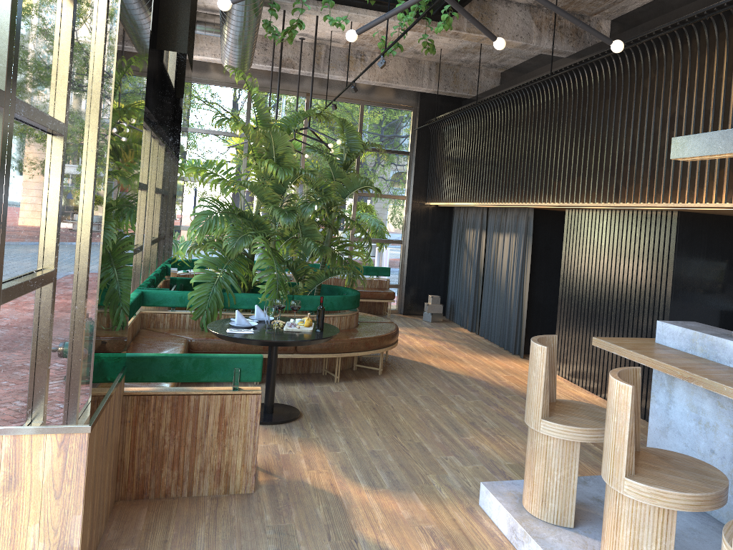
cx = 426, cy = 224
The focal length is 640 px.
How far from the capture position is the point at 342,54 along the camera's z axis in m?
10.4

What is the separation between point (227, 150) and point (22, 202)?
328 inches

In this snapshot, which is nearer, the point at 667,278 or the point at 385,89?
the point at 667,278

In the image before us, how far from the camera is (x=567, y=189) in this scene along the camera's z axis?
22.5ft

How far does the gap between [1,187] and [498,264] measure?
7.51m

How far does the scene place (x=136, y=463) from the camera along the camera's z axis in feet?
12.2

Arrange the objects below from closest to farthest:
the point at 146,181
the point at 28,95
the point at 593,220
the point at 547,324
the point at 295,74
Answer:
the point at 28,95, the point at 146,181, the point at 593,220, the point at 547,324, the point at 295,74

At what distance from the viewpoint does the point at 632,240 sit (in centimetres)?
650

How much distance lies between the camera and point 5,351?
104 inches

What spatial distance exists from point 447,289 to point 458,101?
3.47 m

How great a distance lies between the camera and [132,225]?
3.59 m

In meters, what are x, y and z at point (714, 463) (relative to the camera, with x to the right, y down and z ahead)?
(1.71, 1.43, 3.79)

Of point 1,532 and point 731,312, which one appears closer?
point 1,532

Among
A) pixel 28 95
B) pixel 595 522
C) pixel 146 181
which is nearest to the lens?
pixel 28 95

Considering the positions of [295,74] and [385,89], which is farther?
[385,89]

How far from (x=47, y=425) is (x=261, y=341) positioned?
2219 millimetres

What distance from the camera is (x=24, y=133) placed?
2.63 m

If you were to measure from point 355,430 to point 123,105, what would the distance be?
327cm

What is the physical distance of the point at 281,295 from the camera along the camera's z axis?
6780 mm

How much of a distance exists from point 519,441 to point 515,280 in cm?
376

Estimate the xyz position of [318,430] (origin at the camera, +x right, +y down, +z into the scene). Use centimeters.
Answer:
(-88, 167, 515)

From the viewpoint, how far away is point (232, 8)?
5.70m

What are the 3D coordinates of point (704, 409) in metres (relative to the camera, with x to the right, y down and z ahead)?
(1.70, 1.13, 3.89)
